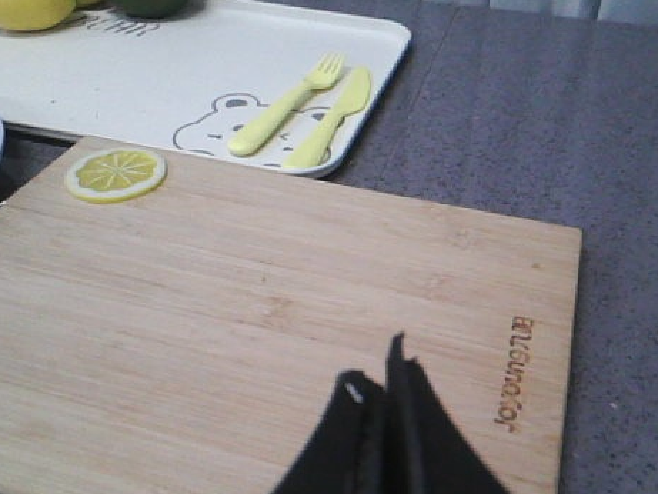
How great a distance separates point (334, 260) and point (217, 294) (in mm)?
65

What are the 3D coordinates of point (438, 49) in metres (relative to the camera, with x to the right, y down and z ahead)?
(0.101, -0.182, 0.640)

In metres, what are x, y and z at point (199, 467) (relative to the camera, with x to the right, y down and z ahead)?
(-0.052, 0.089, 0.290)

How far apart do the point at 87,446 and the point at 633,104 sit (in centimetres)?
47.3

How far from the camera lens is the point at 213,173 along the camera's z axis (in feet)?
1.485

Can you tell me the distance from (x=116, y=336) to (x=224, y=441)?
0.277 feet

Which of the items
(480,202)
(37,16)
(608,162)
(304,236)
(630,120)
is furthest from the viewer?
(37,16)

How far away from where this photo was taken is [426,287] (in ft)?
1.208

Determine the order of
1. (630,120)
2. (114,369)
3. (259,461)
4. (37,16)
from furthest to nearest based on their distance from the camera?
(37,16) > (630,120) > (114,369) > (259,461)

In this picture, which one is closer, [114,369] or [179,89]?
[114,369]

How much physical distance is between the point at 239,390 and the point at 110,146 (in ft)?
0.750

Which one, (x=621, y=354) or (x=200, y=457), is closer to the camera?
(x=200, y=457)

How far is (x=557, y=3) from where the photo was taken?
2.276ft

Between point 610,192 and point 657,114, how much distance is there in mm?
129

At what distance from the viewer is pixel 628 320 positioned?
369 mm

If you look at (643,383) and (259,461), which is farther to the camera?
(643,383)

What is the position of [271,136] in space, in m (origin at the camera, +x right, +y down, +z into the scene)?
(-0.041, -0.080, 0.509)

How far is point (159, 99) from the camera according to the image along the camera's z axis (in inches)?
21.72

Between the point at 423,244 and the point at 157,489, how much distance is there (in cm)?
18.9

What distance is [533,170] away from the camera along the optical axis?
0.482 m

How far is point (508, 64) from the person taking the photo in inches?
24.20

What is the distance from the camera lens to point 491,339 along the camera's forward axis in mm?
339

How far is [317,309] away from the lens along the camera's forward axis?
1.172 feet
